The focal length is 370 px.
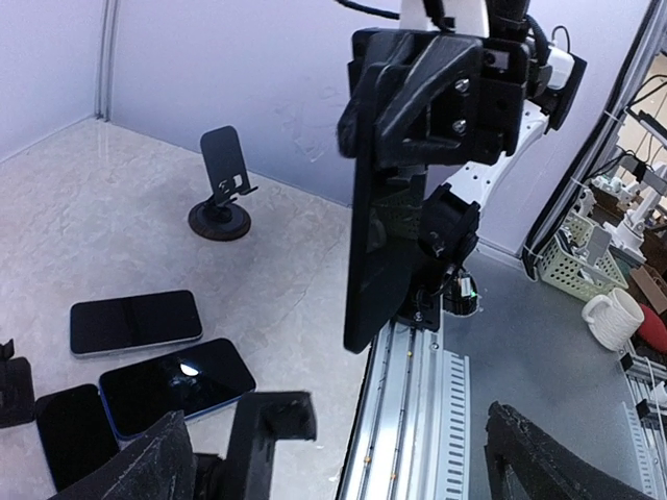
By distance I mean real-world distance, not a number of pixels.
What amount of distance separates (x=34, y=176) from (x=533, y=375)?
2.778ft

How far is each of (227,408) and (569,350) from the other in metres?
0.544

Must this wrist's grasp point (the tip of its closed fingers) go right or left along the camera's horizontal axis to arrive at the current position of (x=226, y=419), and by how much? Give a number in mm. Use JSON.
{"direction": "left", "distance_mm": 101}

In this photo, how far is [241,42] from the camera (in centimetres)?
60.1

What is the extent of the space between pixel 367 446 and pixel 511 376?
246mm

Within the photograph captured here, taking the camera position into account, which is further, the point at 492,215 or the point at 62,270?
the point at 492,215

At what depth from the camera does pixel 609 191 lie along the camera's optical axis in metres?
0.920

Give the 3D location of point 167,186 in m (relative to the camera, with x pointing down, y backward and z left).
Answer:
(-0.104, -0.553, 0.273)

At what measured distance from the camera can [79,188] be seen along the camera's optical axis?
48.3 centimetres

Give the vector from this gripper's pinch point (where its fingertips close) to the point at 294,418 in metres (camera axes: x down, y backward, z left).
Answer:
(0.007, -0.024, 0.015)

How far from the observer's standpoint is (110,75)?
0.678 m

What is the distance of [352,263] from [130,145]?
2.111ft

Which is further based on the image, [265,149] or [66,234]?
[265,149]

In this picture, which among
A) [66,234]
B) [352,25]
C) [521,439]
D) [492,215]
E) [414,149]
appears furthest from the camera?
[492,215]

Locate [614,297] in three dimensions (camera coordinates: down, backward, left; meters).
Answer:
(0.087, -0.546, -0.522)

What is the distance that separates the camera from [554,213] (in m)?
0.630

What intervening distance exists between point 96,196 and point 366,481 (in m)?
0.529

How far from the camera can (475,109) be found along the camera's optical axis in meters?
0.167

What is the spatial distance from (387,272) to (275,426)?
0.096 metres

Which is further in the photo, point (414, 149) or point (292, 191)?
point (292, 191)

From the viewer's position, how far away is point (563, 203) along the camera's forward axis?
614 mm

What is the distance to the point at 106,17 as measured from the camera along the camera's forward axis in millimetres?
578

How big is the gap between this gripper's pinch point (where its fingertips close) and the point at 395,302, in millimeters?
123

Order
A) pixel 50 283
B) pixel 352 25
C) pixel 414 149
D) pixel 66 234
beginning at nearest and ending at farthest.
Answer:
pixel 414 149 → pixel 50 283 → pixel 66 234 → pixel 352 25

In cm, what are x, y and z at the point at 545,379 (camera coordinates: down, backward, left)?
(19.0, -45.8, -31.0)

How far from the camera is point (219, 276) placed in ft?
1.451

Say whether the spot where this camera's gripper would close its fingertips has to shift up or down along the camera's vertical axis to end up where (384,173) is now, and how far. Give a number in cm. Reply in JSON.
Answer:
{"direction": "up", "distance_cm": 8.3}
